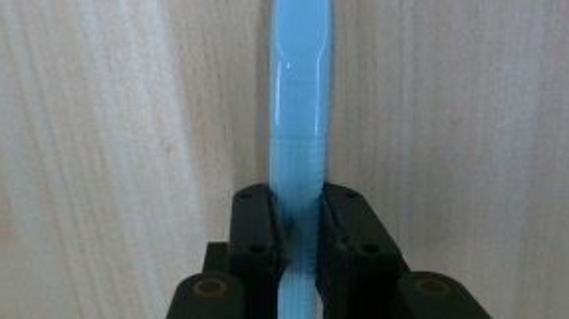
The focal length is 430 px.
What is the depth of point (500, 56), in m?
0.096
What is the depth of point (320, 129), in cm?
8.6
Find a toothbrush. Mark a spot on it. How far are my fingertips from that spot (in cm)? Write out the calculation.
Where the fingertips would meet: pixel (296, 217), depth: about 11.4 cm
Toothbrush: pixel (302, 18), depth: about 7.9 cm
Ahead = object depth - fingertip depth = 7.9 - 11.4 = -3.5 cm
Right of the fingertips: about -0.2 cm
Down from the fingertips: about -3.9 cm
Total distance = sqrt(ahead^2 + right^2 + down^2) = sqrt((-3.5)^2 + (-0.2)^2 + (-3.9)^2) = 5.2 cm
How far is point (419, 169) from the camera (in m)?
0.106
